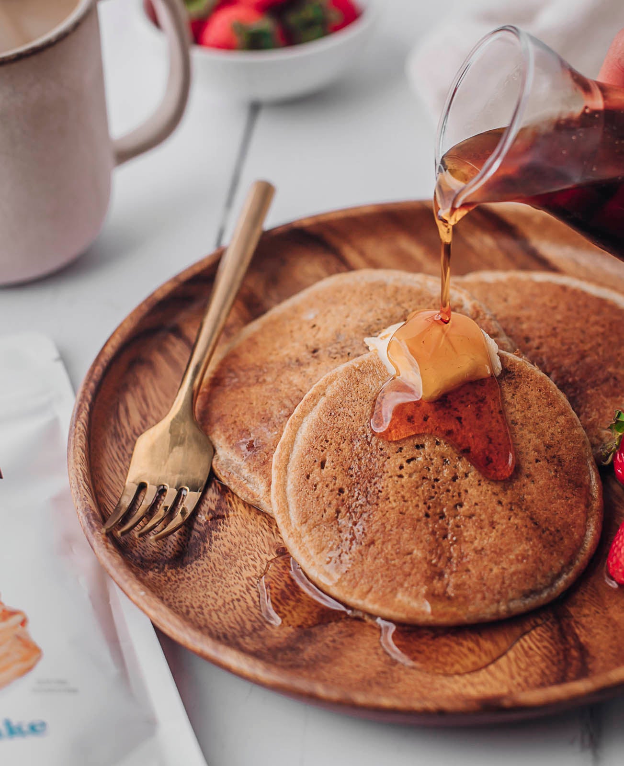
point-to-point distance the point at (391, 306)–the pat of butter at (413, 367)	46 mm
depth reading for the melting butter at (436, 352)	344 mm
depth of the pat of butter at (413, 367)	346 mm
the pancake at (435, 504) camera distance	332 mm
direct distance the melting butter at (436, 352)–the pancake at (435, 504)	45 mm
